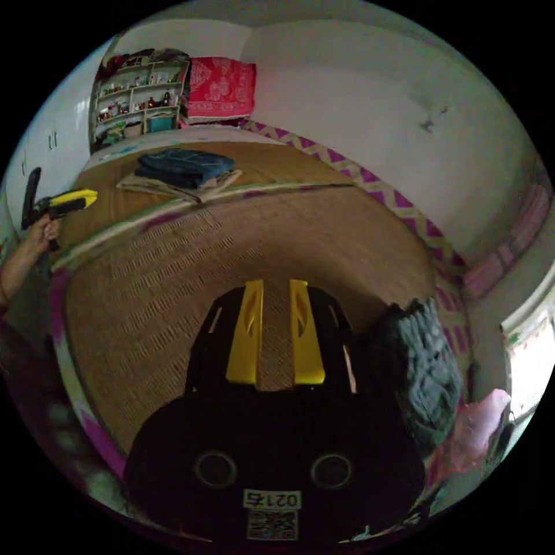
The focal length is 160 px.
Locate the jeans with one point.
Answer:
(420,370)

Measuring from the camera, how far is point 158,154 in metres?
0.460

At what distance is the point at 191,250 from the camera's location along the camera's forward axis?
1.286ft

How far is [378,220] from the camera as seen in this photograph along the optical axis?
3.052ft

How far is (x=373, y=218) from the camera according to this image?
35.90 inches

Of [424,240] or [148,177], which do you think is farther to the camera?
[424,240]

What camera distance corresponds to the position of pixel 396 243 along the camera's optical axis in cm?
82.7

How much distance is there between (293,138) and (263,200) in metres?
1.591

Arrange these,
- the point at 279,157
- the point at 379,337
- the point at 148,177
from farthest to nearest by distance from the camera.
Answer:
the point at 279,157
the point at 148,177
the point at 379,337

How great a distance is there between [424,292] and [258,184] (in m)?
0.995

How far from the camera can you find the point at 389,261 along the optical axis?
67.2cm

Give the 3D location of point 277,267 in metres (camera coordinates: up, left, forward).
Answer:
(0.035, 0.005, 0.447)

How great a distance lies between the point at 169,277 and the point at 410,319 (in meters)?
0.627

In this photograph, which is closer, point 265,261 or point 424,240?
point 265,261

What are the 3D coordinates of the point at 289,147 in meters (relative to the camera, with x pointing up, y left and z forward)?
(1.448, -0.119, 1.458)

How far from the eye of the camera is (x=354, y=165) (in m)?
1.290

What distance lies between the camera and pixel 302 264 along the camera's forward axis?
1.600 ft

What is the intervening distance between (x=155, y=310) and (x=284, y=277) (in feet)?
1.047
